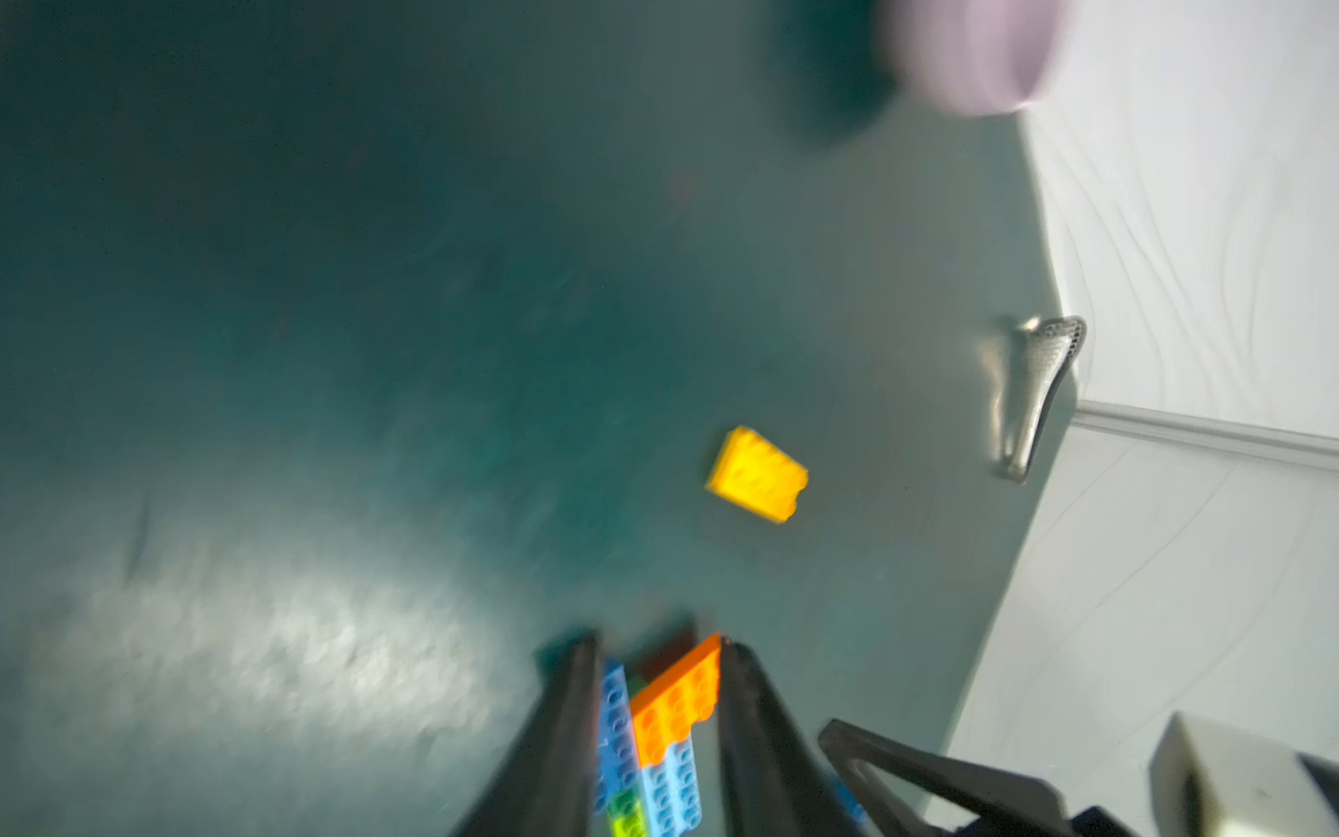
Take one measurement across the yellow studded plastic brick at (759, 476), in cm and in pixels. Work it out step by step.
Actual span ≈ 3.6 cm
Edge pixels: (745, 507), (774, 445)
Span in pixels = √((774 - 745)² + (507 - 445)²) = 68 px
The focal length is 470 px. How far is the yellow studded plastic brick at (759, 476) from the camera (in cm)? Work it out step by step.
Depth = focal length · actual span / span in pixels = 470 · 3.6 / 68 = 24.9 cm
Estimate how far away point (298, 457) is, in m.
0.14
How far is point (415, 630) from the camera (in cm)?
17.0
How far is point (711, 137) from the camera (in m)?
0.21
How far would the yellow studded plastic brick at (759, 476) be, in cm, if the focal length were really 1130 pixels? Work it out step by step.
Depth = focal length · actual span / span in pixels = 1130 · 3.6 / 68 = 59.8 cm
